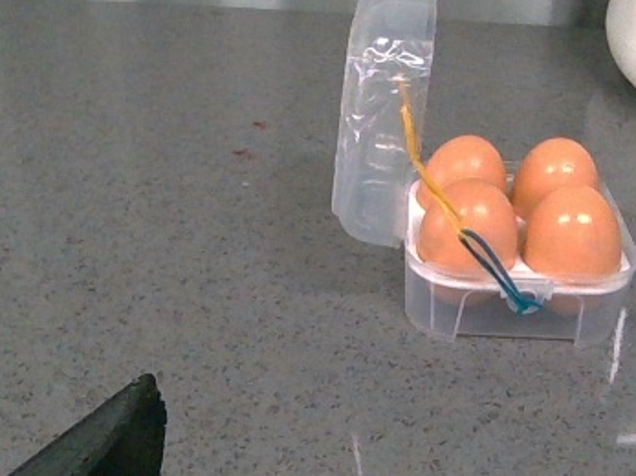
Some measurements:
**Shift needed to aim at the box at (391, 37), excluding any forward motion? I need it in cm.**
1.0 cm left and 0.3 cm up.

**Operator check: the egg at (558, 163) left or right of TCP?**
I'm going with right.

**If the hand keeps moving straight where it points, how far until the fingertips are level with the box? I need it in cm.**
19.1 cm from the fingertips.

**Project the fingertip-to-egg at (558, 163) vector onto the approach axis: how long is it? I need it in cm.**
Something like 23.7 cm.

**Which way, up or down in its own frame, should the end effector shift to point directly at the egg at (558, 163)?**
It's down in the gripper's frame.

